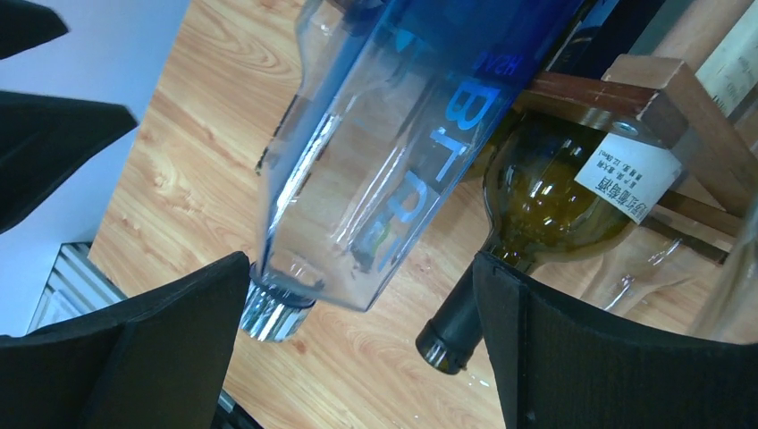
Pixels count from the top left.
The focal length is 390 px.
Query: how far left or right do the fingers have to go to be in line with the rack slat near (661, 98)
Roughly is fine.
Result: Right 81 millimeters
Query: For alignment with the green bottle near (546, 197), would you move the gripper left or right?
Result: Right
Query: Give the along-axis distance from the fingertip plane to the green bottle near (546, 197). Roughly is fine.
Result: Roughly 34 millimeters
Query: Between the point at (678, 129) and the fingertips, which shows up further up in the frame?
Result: The point at (678, 129)
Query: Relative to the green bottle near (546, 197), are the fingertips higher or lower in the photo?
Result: Lower
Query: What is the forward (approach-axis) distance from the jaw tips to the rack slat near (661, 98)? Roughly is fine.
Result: Roughly 6 millimeters
